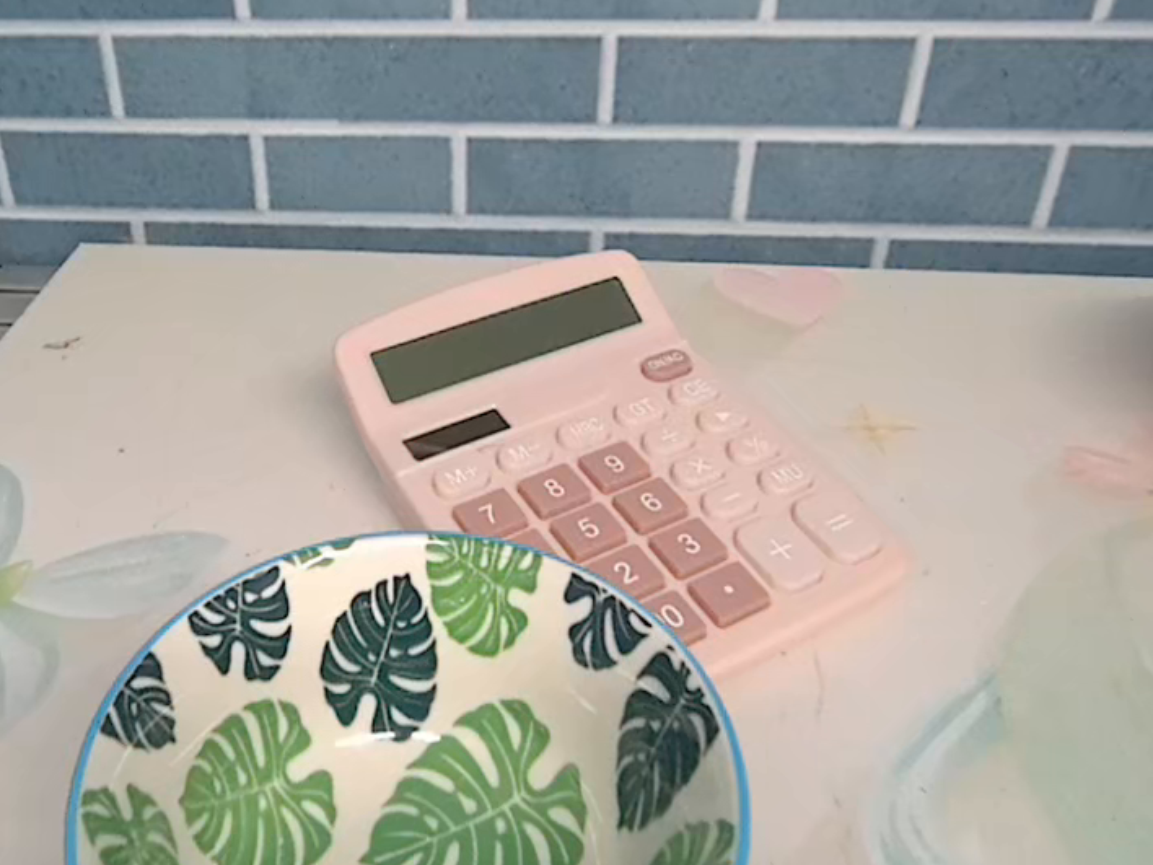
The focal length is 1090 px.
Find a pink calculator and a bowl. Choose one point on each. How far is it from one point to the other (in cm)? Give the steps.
Pink calculator: at (544, 417), depth: about 33.6 cm
Bowl: at (404, 838), depth: about 24.3 cm
Offset across the image: about 9.3 cm
Depth offset = 33.6 - 24.3 = 9.3 cm
Total distance = sqrt(offset across the image^2 + depth offset^2) = sqrt(9.3^2 + 9.3^2) = 13.2 cm
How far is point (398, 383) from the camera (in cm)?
33.5
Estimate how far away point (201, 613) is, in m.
0.235
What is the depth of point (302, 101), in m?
0.480
